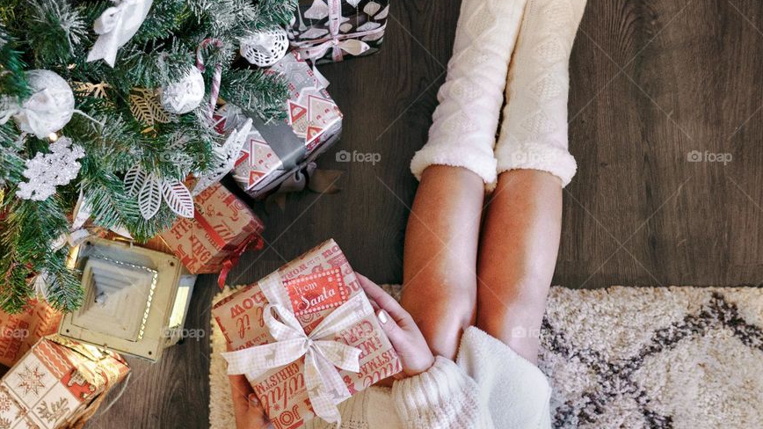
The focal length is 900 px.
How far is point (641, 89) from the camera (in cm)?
134.7
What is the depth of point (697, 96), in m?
1.34
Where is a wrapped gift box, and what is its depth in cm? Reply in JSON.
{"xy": [314, 316], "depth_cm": 100.6}
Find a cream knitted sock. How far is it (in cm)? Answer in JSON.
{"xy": [545, 63], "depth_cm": 126.4}
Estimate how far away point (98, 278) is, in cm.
118.1
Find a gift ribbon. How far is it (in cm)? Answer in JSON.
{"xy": [304, 346], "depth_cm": 99.4}
